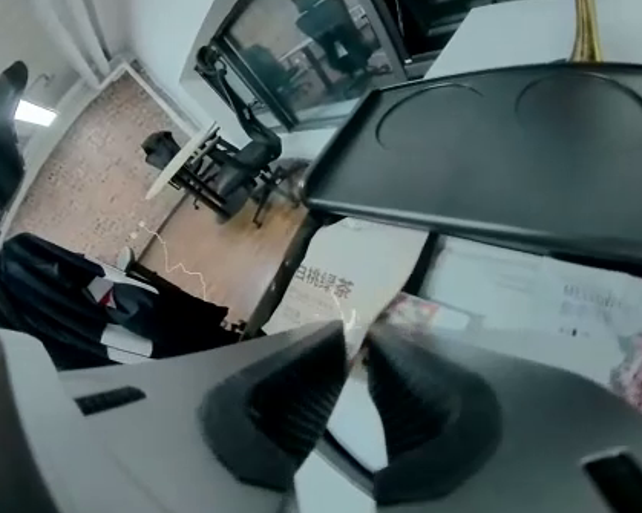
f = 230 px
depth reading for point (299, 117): 6.6 ft
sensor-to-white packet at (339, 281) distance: 0.4 ft
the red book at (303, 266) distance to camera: not in view
